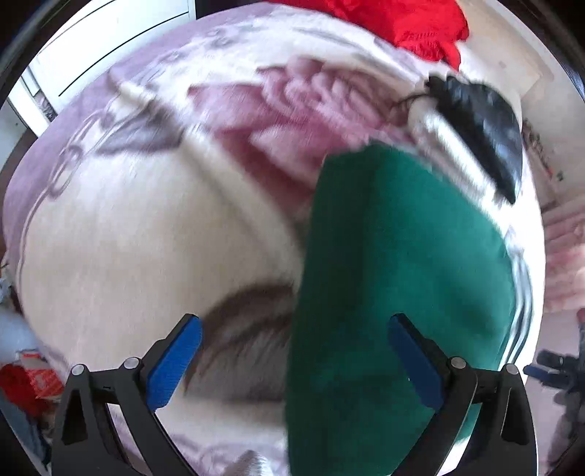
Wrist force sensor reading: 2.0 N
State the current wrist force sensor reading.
2.0 N
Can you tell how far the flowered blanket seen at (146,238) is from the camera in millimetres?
217 mm
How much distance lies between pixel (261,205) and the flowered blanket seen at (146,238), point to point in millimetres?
139 mm
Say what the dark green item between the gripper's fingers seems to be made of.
Fabric
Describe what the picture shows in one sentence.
A gripper with two black, blue-padded fingers is held over a dark green piece of fabric lying on a floral bed cover, with red, black and white items near the top.
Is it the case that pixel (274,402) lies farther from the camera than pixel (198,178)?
no
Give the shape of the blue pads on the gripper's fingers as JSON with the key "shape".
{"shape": "rounded oblong"}
